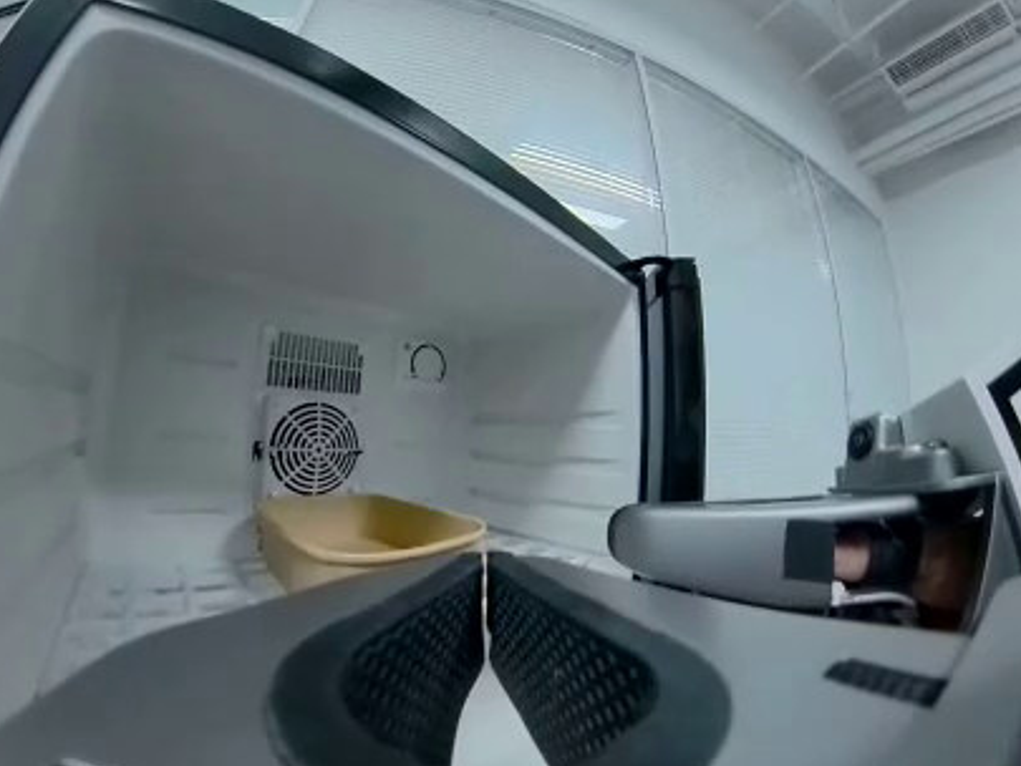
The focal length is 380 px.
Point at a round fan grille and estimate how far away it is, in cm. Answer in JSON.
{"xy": [313, 449], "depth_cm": 30.6}
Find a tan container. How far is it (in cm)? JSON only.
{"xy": [331, 553], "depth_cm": 17.0}
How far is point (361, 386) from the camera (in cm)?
35.7
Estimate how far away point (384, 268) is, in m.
0.271
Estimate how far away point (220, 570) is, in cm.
25.0
